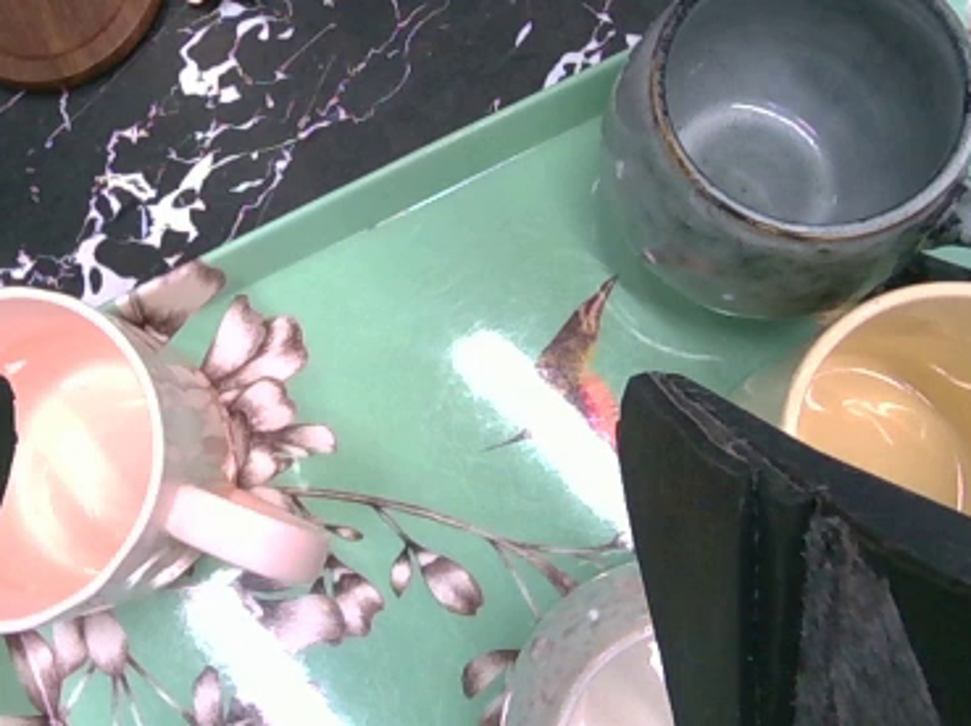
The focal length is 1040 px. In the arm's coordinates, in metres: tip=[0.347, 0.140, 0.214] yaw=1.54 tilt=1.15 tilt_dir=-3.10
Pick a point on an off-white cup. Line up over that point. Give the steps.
Off-white cup: pixel (961, 393)
Where the gripper would land: (421, 481)
Error right in the image ≈ 0.153 m
Error up in the image ≈ 0.020 m
Image right, in the arm's axes = (cos(yaw), sin(yaw)) = (cos(1.54), sin(1.54)) = (0.031, 1.000)
Image up, in the arm's axes = (-sin(yaw), cos(yaw)) = (-1.000, 0.031)
Move = error right × image right + error up × image up = 0.153 × (0.031, 1.000) + 0.020 × (-1.000, 0.031) = (-0.015, 0.154) m
New position = tip + move = (0.347, 0.140) + (-0.015, 0.154) = (0.332, 0.294) m
Length of the move = √((-0.015)² + 0.154²) = 0.155 m
Lined up before the move (within 0.02 m)? 0.155 ≥ 0.02, so no
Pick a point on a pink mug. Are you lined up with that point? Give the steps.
Pink mug: pixel (119, 493)
Where the gripper would land: (421, 481)
Error right in the image ≈ -0.101 m
Error up in the image ≈ -0.003 m
Image right, in the arm's axes = (cos(yaw), sin(yaw)) = (cos(1.54), sin(1.54)) = (0.031, 1.000)
Image up, in the arm's axes = (-sin(yaw), cos(yaw)) = (-1.000, 0.031)
Move = error right × image right + error up × image up = -0.101 × (0.031, 1.000) + (-0.003) × (-1.000, 0.031) = (0.000, -0.101) m
New position = tip + move = (0.347, 0.140) + (0.000, -0.101) = (0.347, 0.039) m
Length of the move = √(0.000² + (-0.101)²) = 0.101 m
Lined up (within 0.02 m)? 0.101 ≥ 0.02, so no
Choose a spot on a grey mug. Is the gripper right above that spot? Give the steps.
Grey mug: pixel (793, 124)
Where the gripper would land: (421, 481)
Error right in the image ≈ 0.124 m
Error up in the image ≈ 0.112 m
Image right, in the arm's axes = (cos(yaw), sin(yaw)) = (cos(1.54), sin(1.54)) = (0.031, 1.000)
Image up, in the arm's axes = (-sin(yaw), cos(yaw)) = (-1.000, 0.031)
Move = error right × image right + error up × image up = 0.124 × (0.031, 1.000) + 0.112 × (-1.000, 0.031) = (-0.108, 0.127) m
New position = tip + move = (0.347, 0.140) + (-0.108, 0.127) = (0.239, 0.267) m
Length of the move = √((-0.108)² + 0.127²) = 0.167 m
Lined up (within 0.02 m)? 0.167 ≥ 0.02, so no
